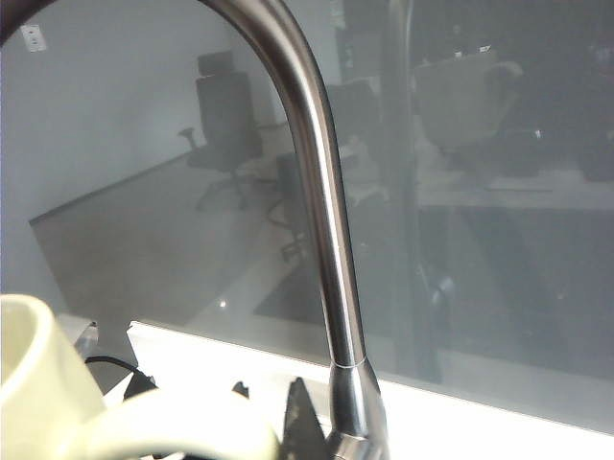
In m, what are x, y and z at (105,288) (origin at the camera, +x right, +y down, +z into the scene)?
(-0.263, 0.077, 0.555)

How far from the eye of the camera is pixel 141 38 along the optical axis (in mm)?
362

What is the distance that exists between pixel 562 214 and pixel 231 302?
0.310 metres

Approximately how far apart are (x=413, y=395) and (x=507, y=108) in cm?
24.9

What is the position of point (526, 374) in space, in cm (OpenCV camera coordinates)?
(15.9, 10.9, 32.7)

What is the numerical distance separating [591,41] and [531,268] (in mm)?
140

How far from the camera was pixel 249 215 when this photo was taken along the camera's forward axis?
38.8cm

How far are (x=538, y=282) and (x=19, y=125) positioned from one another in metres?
0.539

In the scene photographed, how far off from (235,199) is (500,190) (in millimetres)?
218

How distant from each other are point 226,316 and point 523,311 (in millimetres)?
289

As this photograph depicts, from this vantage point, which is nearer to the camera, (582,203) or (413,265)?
(582,203)

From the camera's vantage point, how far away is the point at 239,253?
0.415m

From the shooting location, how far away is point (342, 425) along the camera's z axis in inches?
12.07

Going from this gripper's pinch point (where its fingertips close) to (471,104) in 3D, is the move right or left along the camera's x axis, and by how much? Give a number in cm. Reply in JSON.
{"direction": "right", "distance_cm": 10.5}

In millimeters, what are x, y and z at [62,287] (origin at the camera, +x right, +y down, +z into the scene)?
(-344, 82, 605)

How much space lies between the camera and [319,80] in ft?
0.726

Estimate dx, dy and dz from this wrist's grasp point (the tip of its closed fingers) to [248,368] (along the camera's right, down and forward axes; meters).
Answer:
(-0.057, 0.109, 0.361)

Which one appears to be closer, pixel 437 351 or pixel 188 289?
pixel 437 351

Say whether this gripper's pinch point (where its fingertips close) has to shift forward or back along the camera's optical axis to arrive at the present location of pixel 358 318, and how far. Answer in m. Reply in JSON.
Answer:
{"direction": "forward", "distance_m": 0.192}

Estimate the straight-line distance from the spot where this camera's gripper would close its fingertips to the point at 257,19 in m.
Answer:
0.157

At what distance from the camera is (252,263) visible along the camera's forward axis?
412 mm

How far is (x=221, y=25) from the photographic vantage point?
32.3 centimetres

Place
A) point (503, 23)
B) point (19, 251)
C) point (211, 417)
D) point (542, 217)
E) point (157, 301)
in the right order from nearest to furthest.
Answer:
point (211, 417)
point (503, 23)
point (542, 217)
point (157, 301)
point (19, 251)

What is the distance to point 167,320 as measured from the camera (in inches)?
20.51

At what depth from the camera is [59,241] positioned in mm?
556

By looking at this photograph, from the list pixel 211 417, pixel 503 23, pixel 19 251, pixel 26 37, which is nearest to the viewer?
pixel 211 417

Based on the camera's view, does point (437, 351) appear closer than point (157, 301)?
Yes
